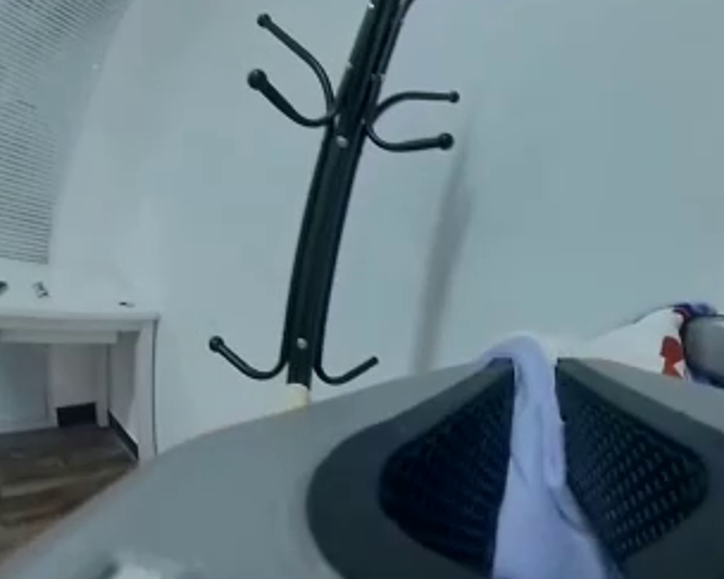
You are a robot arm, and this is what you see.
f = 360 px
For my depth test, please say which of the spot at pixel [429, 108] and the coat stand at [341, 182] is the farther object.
The spot at pixel [429, 108]
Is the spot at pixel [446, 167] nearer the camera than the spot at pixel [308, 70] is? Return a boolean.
True
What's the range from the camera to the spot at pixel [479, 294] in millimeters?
~722 millimeters
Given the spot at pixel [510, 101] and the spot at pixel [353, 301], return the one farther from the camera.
The spot at pixel [353, 301]
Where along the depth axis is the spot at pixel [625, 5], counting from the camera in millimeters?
~475 millimeters
